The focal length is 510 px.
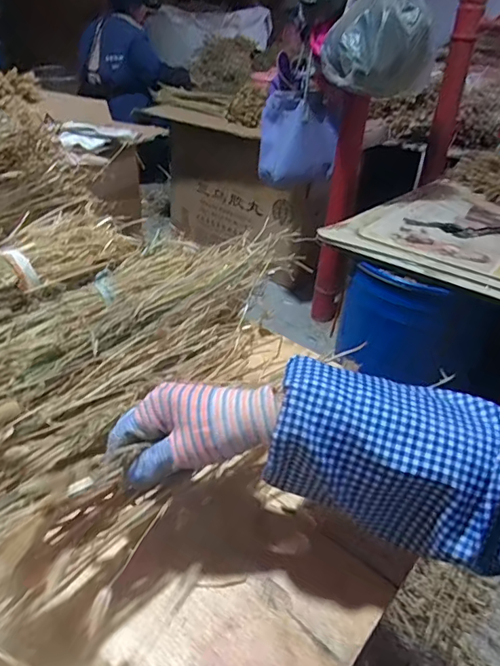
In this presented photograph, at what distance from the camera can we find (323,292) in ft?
5.813

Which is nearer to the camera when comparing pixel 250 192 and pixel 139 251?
pixel 139 251

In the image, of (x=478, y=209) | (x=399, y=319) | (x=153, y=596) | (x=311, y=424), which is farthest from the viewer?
(x=478, y=209)

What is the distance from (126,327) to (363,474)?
325 millimetres

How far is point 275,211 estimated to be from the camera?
1.973 metres

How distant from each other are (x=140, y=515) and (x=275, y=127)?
1414mm

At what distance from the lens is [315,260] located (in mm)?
1914

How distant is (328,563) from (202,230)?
204.2 centimetres

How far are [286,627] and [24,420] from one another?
0.938 ft

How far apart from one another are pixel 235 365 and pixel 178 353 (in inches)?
3.50

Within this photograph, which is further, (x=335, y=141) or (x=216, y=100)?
(x=216, y=100)

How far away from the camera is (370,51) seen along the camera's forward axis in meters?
1.209

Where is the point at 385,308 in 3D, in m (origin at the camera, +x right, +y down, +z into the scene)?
(0.298, -0.056, 1.136)

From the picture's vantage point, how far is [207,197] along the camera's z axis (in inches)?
86.92

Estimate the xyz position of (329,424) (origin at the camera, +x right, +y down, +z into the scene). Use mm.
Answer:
(55, 64, 363)

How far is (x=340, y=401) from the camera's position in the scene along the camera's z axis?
36.7cm

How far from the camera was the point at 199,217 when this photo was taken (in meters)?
2.282

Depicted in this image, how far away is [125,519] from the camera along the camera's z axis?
39.1cm

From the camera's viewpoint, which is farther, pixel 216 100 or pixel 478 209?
pixel 216 100

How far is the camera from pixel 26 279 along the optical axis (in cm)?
62.3

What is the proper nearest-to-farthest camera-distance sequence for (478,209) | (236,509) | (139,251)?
(236,509) → (139,251) → (478,209)

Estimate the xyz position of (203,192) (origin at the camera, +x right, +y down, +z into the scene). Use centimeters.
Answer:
(-20.6, -61.6, 221.1)

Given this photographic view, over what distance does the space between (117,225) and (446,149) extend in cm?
175.1
